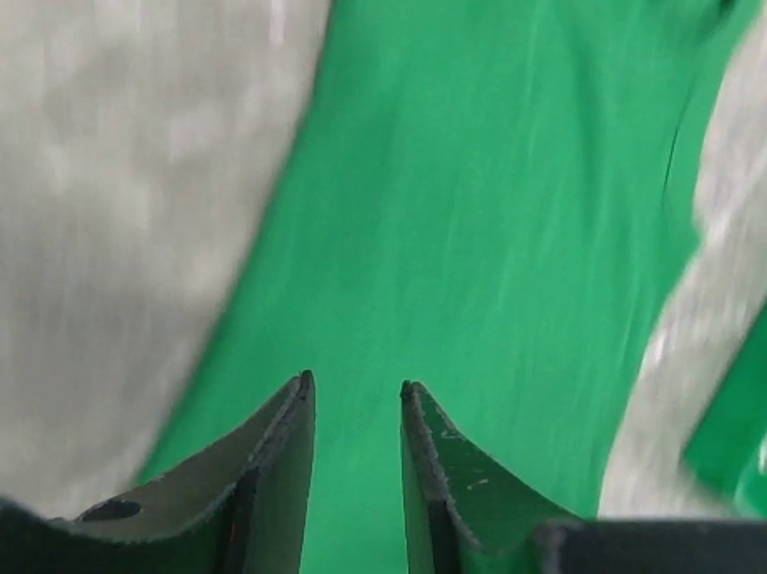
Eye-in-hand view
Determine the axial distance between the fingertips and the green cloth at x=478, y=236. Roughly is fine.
7 inches

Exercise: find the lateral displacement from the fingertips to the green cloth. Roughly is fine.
2 inches right

